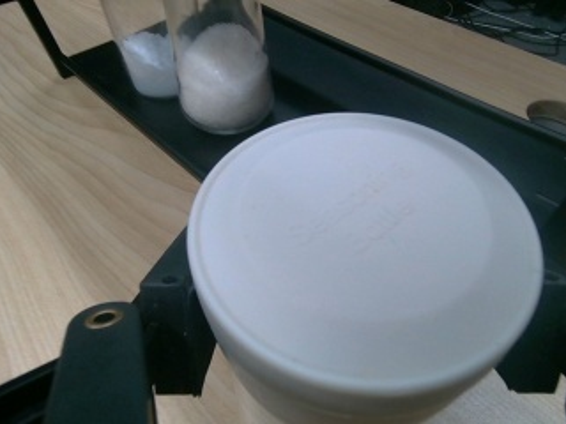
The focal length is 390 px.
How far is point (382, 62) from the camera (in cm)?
32.4
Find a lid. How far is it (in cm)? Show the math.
Position in the image: (365, 242)
Opposite edges: (191, 268), (542, 268)
Apparent span = 542 - 191 = 351 px
Physical span: about 6.0 cm
Depth = focal length * physical span / apparent span = 390 * 6.0 / 351 = 6.7 cm
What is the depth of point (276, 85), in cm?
30.9
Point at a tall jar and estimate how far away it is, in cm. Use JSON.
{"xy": [216, 68], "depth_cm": 22.8}
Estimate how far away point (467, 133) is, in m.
0.27
